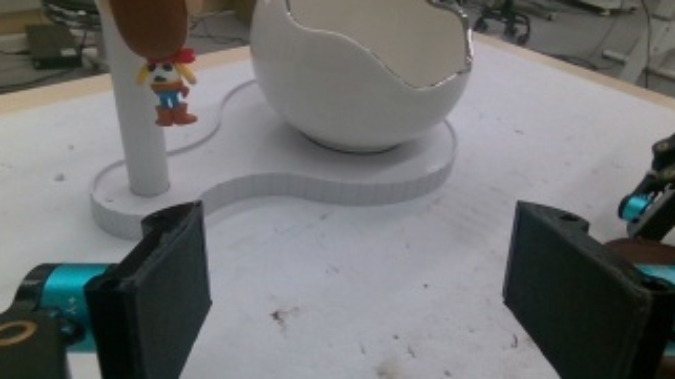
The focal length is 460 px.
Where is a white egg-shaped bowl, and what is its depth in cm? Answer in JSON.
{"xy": [362, 49], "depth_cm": 21.8}
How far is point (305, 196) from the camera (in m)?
0.264
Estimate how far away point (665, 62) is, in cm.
257.3
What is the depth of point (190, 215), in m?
0.096
